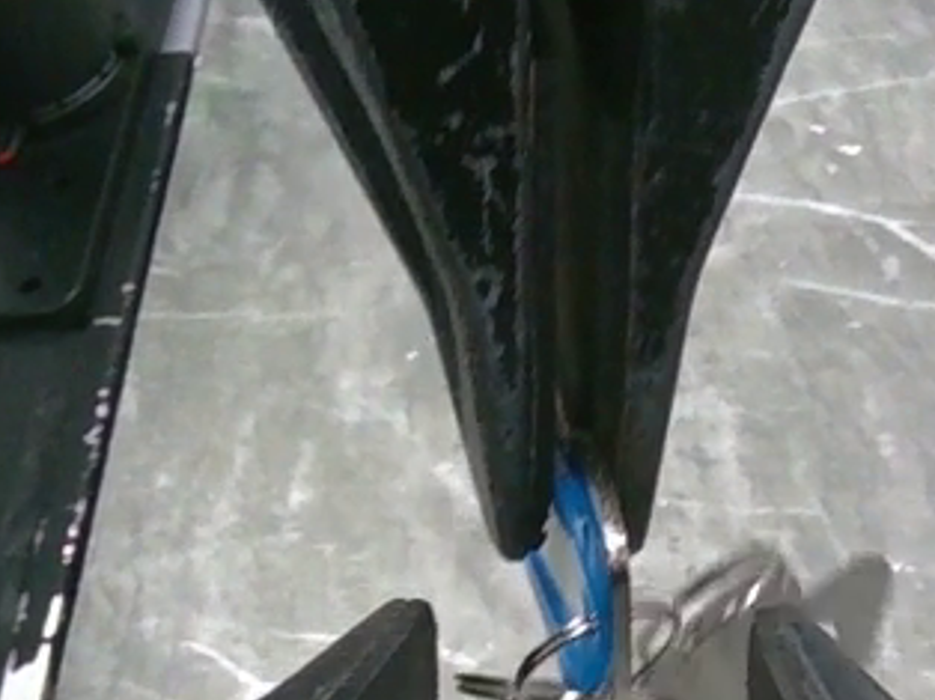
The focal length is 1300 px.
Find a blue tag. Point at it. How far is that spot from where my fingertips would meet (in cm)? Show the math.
Where the fingertips would meet: at (592, 636), depth ~ 14.9 cm
Blue tag: at (570, 561), depth ~ 12.9 cm
Forward = object depth - fingertip depth = 12.9 - 14.9 = -2.0 cm
Right of the fingertips ~ -0.1 cm
Down from the fingertips ~ -1.0 cm
Straight-line distance = sqrt(forward**2 + right**2 + down**2) = sqrt((-2.0)**2 + (-0.1)**2 + (-1.0)**2) = 2.2 cm
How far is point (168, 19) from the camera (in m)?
0.439
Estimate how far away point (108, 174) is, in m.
0.390
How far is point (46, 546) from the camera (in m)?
0.330
